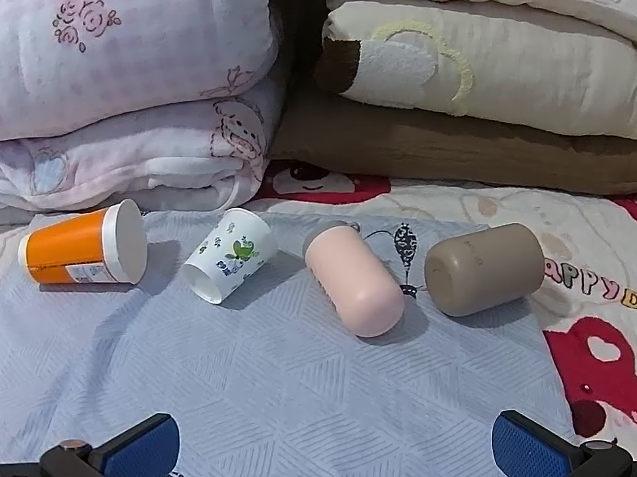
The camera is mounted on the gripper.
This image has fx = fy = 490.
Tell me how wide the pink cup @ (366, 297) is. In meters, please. roughly 0.057 meters
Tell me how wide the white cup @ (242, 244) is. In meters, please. roughly 0.057 meters
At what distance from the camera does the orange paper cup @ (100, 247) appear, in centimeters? roughly 44.3 centimeters
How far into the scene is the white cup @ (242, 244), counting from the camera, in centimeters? roughly 46.1 centimeters
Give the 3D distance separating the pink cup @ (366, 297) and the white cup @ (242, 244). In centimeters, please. roughly 13.3 centimeters
